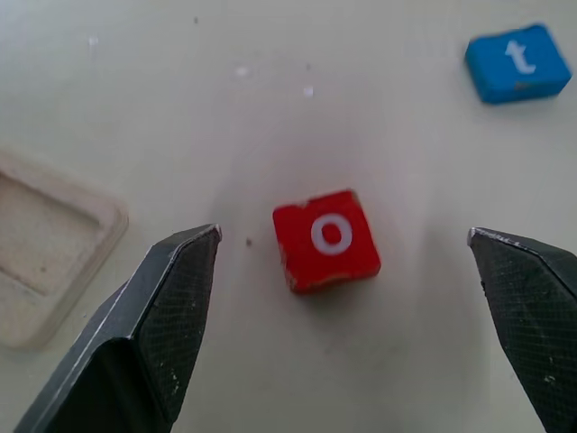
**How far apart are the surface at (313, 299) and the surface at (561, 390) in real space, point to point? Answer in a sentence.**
The distance from the surface at (313, 299) to the surface at (561, 390) is 2.6 inches.

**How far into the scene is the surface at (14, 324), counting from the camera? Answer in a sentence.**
The camera is separated from the surface at (14, 324) by 4.7 inches.

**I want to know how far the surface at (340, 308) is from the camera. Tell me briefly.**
The depth of the surface at (340, 308) is 4.4 inches.

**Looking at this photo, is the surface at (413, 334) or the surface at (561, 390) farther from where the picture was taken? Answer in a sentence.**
Between the surface at (413, 334) and the surface at (561, 390), the one lying at greater depth is the surface at (413, 334).

